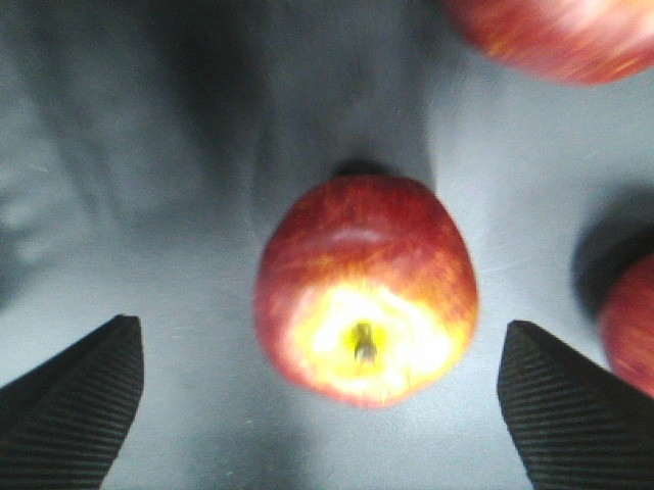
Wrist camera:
The left-right offset of the red apple at [366, 292] with respect to the end effector is 0.010 m to the right.
The approach depth from the fingertips to the red apple at [366, 292] is about 0.027 m.
